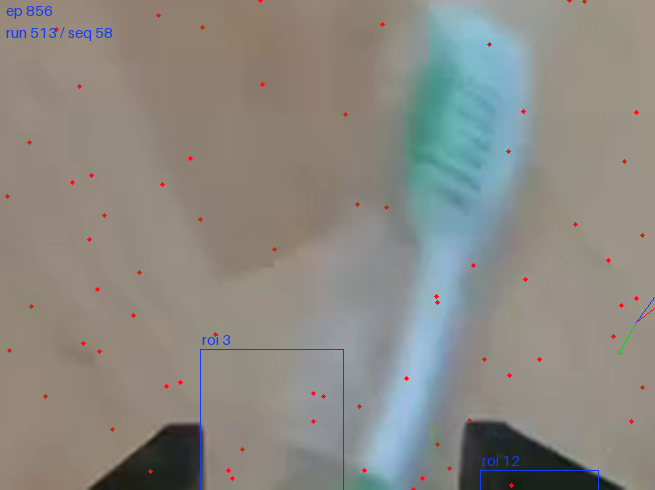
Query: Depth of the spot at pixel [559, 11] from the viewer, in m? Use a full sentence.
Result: Along the camera's viewing axis, the spot at pixel [559, 11] is 0.16 m out.
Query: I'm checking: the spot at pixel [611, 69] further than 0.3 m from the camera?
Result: no
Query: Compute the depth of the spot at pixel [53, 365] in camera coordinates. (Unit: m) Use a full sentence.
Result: The spot at pixel [53, 365] lies at roughly 0.15 m from the camera.
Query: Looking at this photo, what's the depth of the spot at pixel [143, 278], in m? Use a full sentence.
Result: From the lens, the spot at pixel [143, 278] is about 0.15 m away.
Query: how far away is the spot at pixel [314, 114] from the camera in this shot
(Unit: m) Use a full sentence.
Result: From the lens, the spot at pixel [314, 114] is about 0.16 m away.
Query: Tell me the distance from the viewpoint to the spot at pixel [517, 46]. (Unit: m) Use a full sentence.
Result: The estimated depth of the spot at pixel [517, 46] from the camera is 0.16 m.
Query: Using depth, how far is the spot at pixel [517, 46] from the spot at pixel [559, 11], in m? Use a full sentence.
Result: Measured in 3D, the distance from the spot at pixel [517, 46] to the spot at pixel [559, 11] is 0.01 m.
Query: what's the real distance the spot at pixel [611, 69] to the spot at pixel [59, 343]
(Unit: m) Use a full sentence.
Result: The 3D distance between the spot at pixel [611, 69] and the spot at pixel [59, 343] comes to 0.09 m.
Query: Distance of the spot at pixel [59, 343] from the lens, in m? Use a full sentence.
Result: The z-distance from the camera to the spot at pixel [59, 343] is 0.15 m.
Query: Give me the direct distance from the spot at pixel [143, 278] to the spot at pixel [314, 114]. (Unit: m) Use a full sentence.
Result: From the spot at pixel [143, 278] to the spot at pixel [314, 114] it is 0.04 m.
